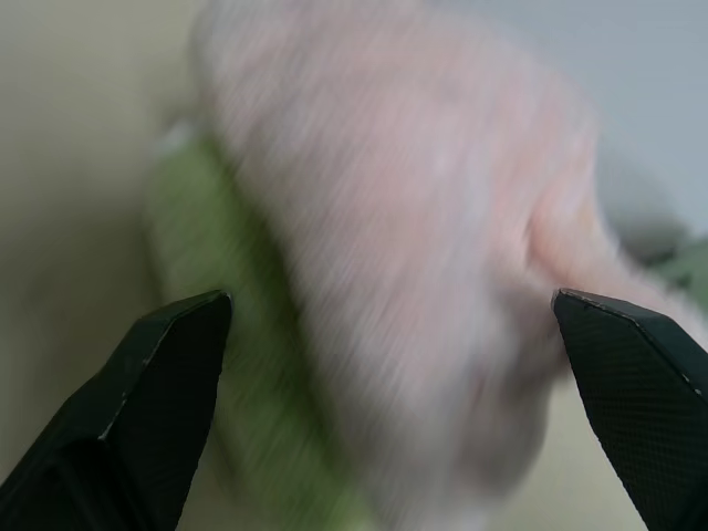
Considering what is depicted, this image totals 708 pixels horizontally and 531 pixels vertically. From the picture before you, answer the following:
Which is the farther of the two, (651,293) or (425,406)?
(651,293)

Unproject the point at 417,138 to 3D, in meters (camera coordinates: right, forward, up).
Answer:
(0.012, 0.083, 0.024)

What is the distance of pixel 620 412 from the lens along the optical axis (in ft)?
0.257

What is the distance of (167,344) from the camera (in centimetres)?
7.0

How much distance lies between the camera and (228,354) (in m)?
0.095

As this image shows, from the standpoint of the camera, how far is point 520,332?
96mm

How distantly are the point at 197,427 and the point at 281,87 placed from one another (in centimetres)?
6.5

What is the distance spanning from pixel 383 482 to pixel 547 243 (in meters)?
0.072

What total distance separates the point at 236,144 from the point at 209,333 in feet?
0.124

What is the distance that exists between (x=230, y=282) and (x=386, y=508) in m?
0.054

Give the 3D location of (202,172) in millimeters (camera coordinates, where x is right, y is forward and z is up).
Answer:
(-33, 94, 21)

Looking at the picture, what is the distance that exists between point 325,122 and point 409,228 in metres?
0.024

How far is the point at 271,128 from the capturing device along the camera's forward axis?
0.082 meters

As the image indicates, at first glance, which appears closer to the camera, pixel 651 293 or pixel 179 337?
pixel 179 337

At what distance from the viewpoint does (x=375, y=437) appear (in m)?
0.076

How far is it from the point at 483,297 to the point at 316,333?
0.036m

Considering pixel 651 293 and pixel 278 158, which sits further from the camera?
pixel 651 293

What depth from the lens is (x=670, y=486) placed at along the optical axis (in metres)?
0.065

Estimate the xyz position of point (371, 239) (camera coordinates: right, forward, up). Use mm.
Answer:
(3, 75, 5)

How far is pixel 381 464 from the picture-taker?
0.254 ft

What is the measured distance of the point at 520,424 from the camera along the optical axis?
0.308ft
